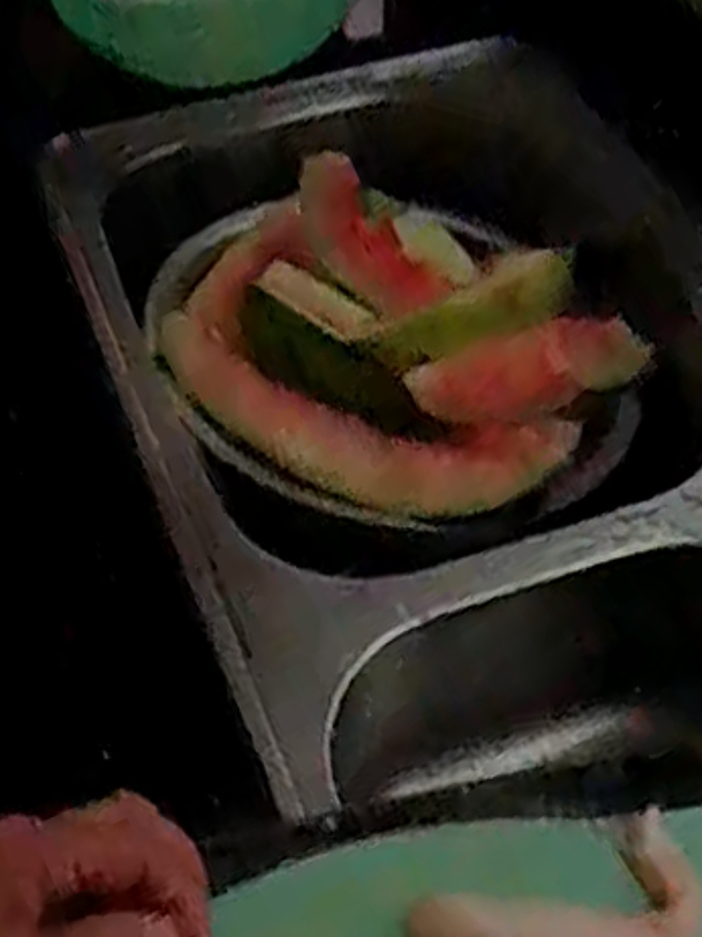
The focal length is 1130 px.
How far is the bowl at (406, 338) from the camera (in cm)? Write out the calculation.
Endpoints: (255, 219), (547, 489)
Actual size ≈ 28.6 cm
Size in pixels = √((547 - 255)² + (489 - 219)²) = 398 px
Distance = focal length × actual size / size in pixels = 1130 × 28.6 / 398 = 81.2 cm
